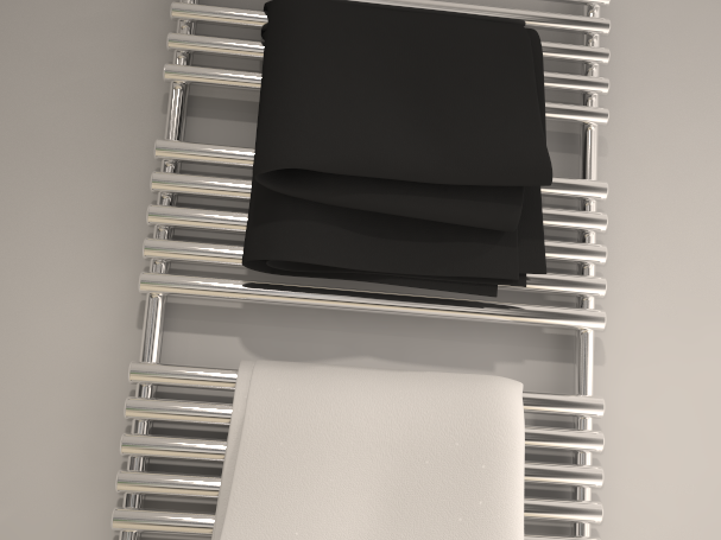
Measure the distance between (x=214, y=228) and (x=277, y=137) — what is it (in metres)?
0.14

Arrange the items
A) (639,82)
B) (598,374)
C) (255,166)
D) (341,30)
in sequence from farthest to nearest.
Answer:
1. (639,82)
2. (598,374)
3. (341,30)
4. (255,166)

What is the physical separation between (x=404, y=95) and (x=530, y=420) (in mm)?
358

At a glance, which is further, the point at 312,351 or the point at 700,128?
the point at 700,128

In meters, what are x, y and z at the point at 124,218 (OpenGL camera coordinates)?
(-0.24, 0.05, -1.09)

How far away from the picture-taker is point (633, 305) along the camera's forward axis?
1125 mm

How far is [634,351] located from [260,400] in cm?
41

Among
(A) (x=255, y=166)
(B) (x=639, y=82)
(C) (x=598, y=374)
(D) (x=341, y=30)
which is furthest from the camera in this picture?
(B) (x=639, y=82)

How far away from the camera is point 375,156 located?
3.22 feet

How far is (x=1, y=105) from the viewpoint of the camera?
110 cm

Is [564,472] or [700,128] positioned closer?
[564,472]

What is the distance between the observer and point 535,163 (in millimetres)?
999

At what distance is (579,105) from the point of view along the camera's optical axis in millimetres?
1166

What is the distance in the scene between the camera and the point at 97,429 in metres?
1.05

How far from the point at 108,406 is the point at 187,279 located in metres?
0.15

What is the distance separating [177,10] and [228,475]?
0.48 m

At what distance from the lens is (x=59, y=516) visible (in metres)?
1.03

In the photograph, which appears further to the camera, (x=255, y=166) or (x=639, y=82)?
(x=639, y=82)

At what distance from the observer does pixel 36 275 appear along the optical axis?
1071 mm

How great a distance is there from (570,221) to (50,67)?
57cm

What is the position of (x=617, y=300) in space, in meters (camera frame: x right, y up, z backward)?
(0.27, -0.03, -1.12)

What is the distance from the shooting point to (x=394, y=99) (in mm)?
1017

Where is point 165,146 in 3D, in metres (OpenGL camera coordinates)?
(-0.20, 0.12, -1.06)
